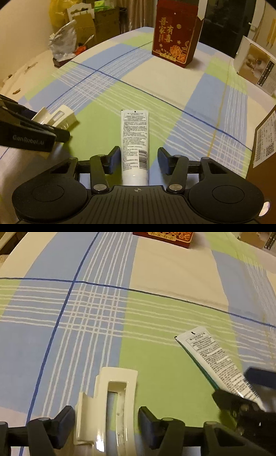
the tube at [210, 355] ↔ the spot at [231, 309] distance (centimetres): 11
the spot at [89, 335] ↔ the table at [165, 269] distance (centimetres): 17
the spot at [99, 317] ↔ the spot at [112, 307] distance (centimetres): 2
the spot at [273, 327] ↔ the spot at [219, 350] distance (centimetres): 16
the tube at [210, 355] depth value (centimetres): 21
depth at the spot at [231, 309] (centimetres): 27
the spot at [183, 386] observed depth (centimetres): 20
